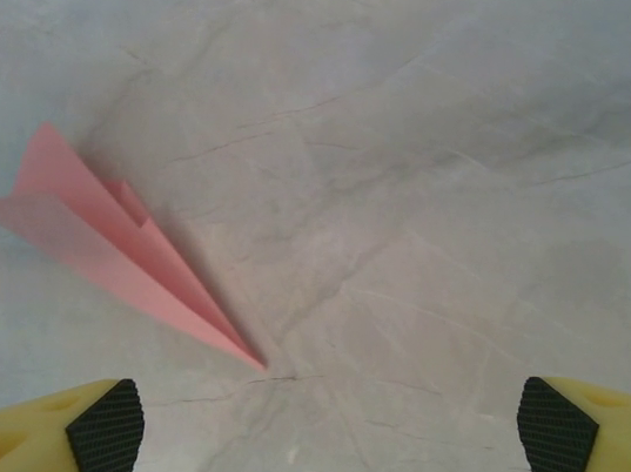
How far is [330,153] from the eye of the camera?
0.20 m

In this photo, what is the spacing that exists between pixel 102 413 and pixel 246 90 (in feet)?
0.57

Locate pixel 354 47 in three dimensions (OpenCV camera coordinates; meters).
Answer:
(0.017, -0.081, 0.196)

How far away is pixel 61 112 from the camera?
29.3 centimetres

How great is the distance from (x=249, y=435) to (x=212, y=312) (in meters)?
0.06

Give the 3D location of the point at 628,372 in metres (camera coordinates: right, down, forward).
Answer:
(0.098, 0.043, 0.142)

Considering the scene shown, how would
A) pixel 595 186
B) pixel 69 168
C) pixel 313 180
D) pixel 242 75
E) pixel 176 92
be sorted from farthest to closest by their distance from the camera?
1. pixel 69 168
2. pixel 176 92
3. pixel 242 75
4. pixel 313 180
5. pixel 595 186

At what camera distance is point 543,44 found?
0.16 meters

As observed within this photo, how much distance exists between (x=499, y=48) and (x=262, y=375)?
0.539 ft

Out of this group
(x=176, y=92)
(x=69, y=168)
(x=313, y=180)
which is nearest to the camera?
(x=313, y=180)

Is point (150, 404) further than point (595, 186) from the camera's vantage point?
Yes

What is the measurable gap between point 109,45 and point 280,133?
14.2 centimetres

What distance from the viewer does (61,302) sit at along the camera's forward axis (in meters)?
0.28

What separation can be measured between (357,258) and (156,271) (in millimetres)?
113

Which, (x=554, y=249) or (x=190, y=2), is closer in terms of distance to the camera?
(x=554, y=249)

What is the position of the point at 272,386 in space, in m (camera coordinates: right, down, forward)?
(-0.019, 0.066, 0.203)

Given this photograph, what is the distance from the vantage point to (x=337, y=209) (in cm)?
19.4

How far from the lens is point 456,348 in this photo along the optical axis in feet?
0.55

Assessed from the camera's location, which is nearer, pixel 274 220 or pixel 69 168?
pixel 274 220

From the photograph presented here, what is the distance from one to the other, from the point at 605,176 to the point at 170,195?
19.4 centimetres

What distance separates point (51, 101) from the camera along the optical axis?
0.30m

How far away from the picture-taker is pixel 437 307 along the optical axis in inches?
6.75

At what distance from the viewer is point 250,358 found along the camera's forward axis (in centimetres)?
20.9
